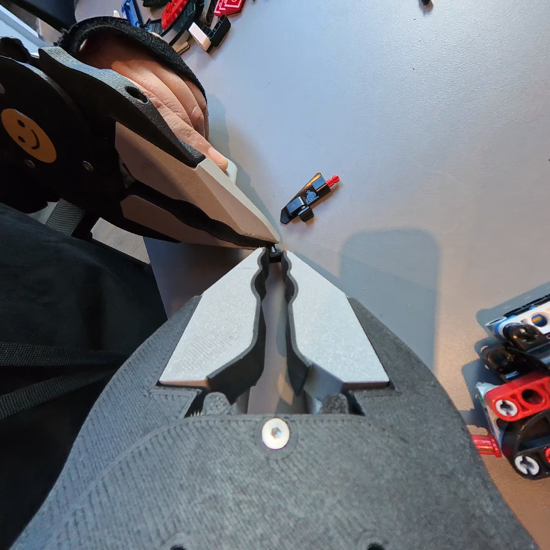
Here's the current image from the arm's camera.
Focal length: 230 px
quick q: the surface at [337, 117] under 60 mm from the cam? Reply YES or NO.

NO

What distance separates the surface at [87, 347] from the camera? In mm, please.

190 mm

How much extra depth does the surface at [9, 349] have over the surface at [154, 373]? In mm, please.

86 mm

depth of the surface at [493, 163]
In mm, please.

109 mm

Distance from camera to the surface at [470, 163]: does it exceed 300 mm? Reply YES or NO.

NO

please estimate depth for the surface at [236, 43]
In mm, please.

209 mm

